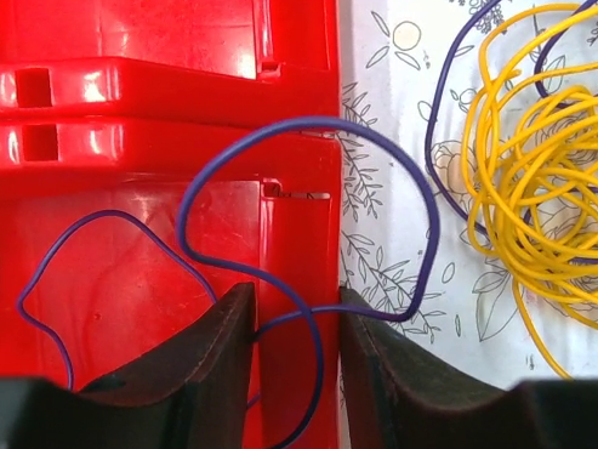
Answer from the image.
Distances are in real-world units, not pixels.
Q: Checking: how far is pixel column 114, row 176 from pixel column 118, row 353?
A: Around 9.9 centimeters.
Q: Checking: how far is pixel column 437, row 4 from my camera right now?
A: Around 15.5 centimeters.
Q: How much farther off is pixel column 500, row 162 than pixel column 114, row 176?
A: Around 3.8 centimeters.
